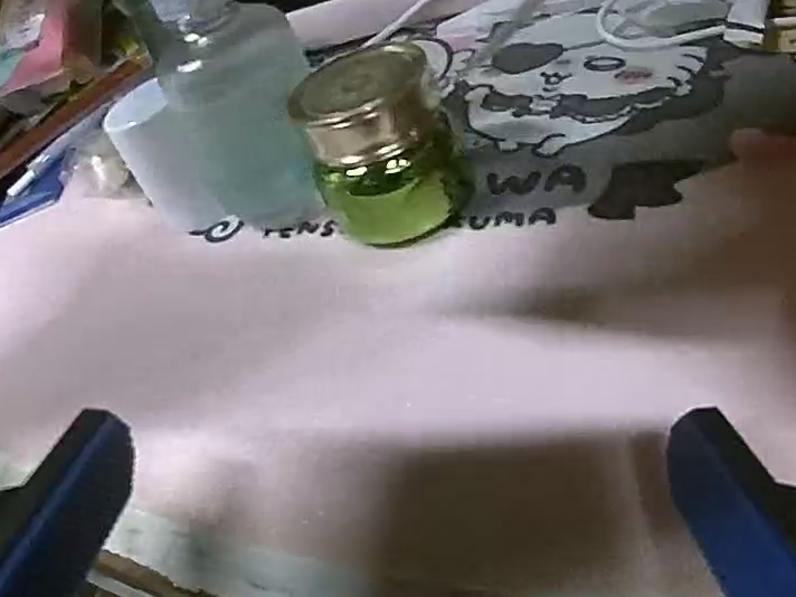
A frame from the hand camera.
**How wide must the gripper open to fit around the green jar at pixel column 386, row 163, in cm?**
4.2 cm

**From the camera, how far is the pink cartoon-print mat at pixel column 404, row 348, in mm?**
178 mm

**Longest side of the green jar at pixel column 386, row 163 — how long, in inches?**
2.4 in

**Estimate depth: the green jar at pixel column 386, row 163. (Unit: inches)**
7.6 in

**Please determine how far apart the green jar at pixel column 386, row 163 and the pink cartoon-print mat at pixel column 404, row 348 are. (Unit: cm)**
5.2 cm

